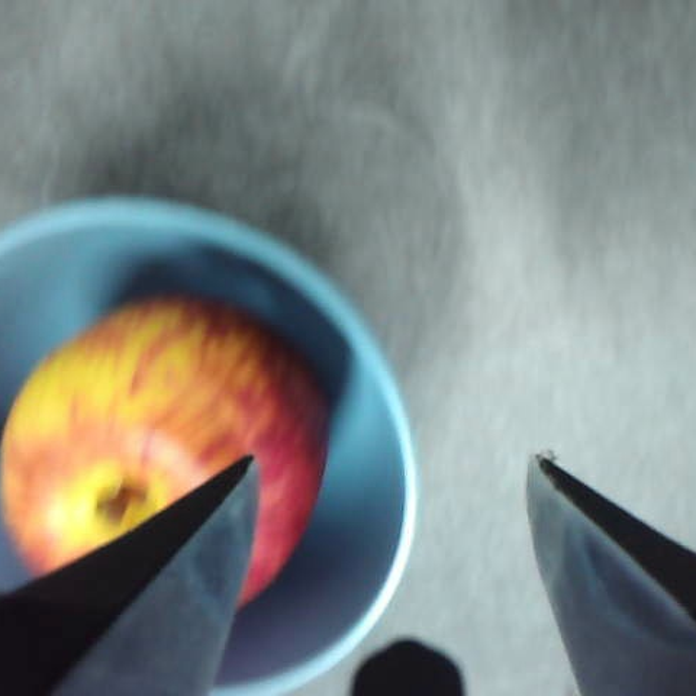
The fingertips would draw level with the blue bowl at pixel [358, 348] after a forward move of 1.4 in.
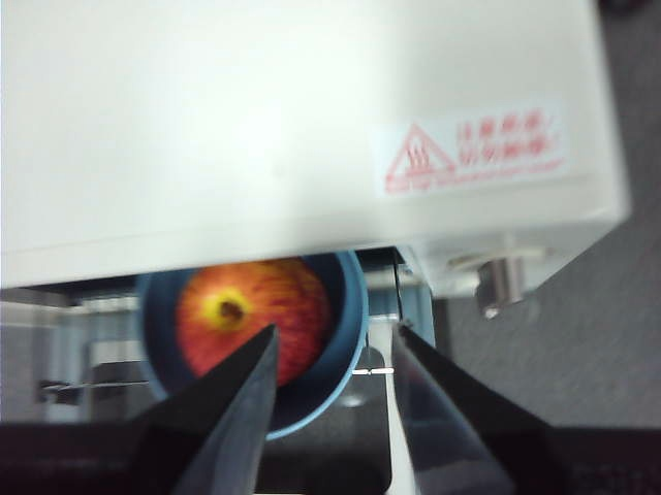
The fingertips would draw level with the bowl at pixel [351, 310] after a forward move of 3.7 in.
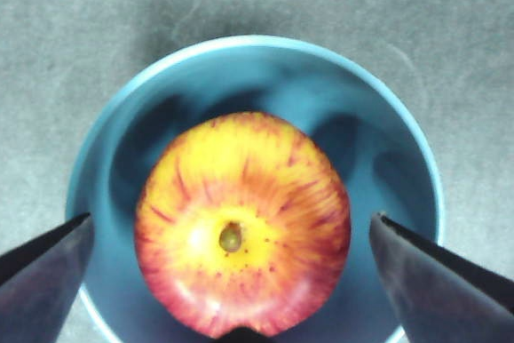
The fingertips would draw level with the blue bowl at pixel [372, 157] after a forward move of 1.1 in.
